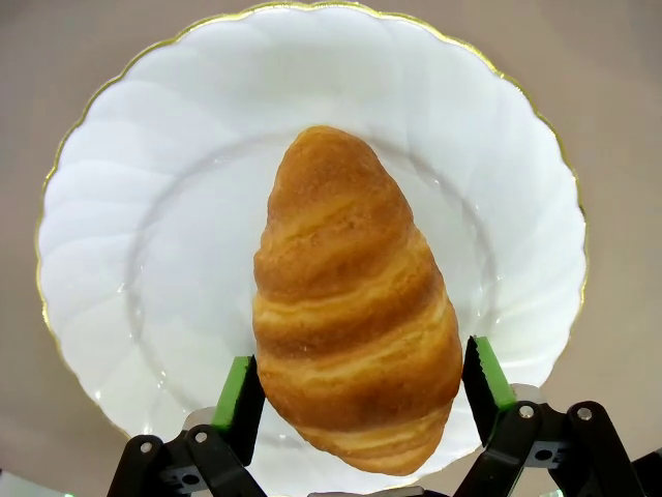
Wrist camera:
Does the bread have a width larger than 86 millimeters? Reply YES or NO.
NO

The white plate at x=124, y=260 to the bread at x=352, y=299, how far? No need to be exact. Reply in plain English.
Roughly 83 millimeters in a straight line.

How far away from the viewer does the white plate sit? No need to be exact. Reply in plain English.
Maybe 121 millimeters.

